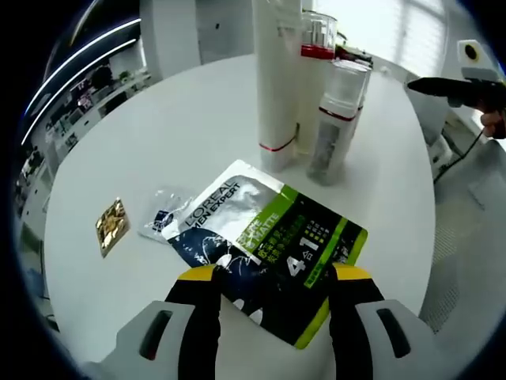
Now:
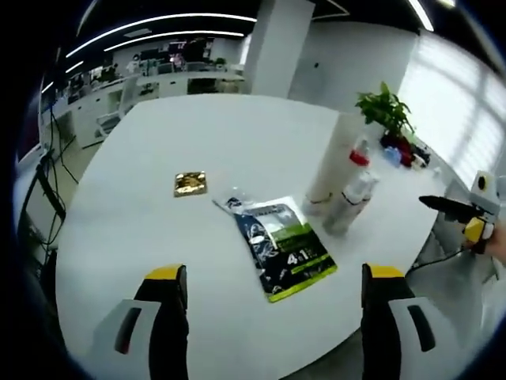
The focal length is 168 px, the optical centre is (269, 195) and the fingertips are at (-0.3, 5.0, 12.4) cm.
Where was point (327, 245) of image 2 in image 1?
[332, 204]
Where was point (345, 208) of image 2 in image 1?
[338, 131]
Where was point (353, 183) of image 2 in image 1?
[330, 86]
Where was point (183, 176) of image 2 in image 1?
[102, 222]
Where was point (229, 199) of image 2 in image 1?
[155, 217]
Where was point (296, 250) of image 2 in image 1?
[293, 244]
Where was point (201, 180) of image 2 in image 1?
[119, 213]
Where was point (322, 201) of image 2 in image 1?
[290, 142]
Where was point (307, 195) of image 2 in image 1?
[263, 144]
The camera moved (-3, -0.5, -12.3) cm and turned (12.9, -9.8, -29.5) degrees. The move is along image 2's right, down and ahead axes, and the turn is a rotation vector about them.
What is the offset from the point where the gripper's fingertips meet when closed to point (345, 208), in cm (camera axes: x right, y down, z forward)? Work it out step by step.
Match in image 1: (338, 131)
Lens distortion: noticeable, but triangulation still works here
Corrected for the turn = (338, 131) rotated by (-12.9, 9.8, 29.5) degrees = (385, 217)
Parallax in x = 385 − 345 = 40 px
Pixels from centre = 385 − 269 = 116 px
Depth = (focal length × move right − pixels from centre × move ahead) / parallax = (168 × (-3) − 116 × (-12.3)) / 40 = (-504 − (-1426.8)) / 40 = 922.8 / 40 = 23.1 cm
Right of the camera ≈ 11.4 cm
Down from the camera ≈ 2.0 cm
From the fingertips = (right, down, depth) − fingertips = (11.4, 2.0, 23.1) − (-0.3, 5.0, 12.4) = (11.7, -3.0, 10.7) cm
Between the fingers? no
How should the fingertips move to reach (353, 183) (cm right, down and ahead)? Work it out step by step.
Match in image 1: (330, 86)
Lens distortion: too large to triangulate
Estimated depth ≈ 21.9 cm
Right of the camera ≈ 12.0 cm
Down from the camera ≈ -1.7 cm
From the fingertips = (right, down, depth) − fingertips = (12.0, -1.7, 21.9) − (-0.3, 5.0, 12.4) = (12.3, -6.7, 9.5) cm
Between the fingers? no
